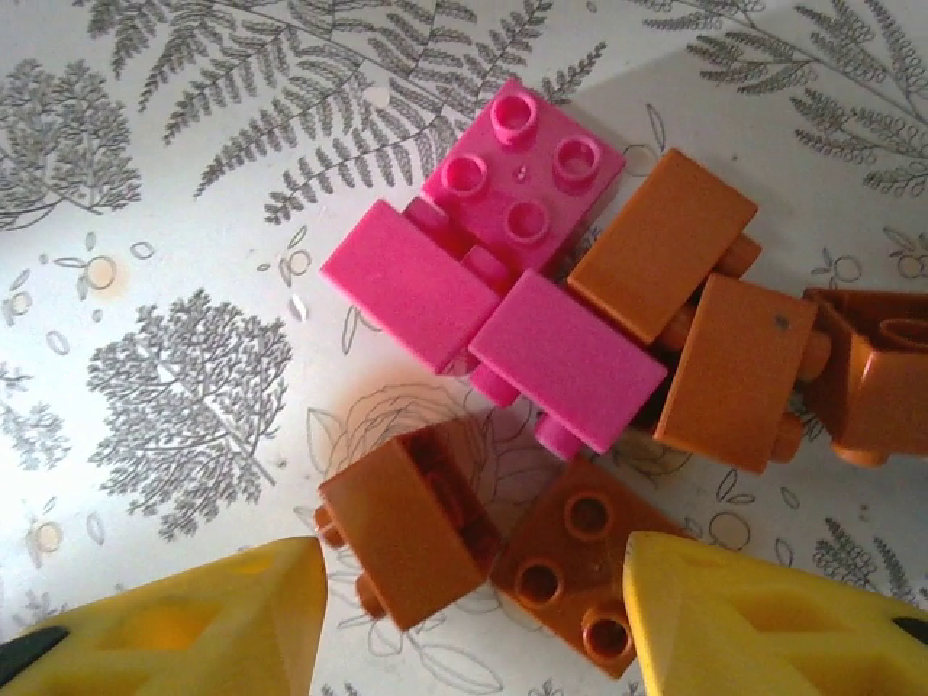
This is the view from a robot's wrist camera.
> Using the wrist camera's axes, express the position of the orange brick at (677, 231) relative to the small orange-brown plastic brick at (558, 566) as left/right, up/down and forward/back distances. Give it in m. A rough figure will do.
0.02 right, then 0.06 up, then 0.01 back
> Does the orange brick at (677, 231) measure more than 0.04 m in width?
nope
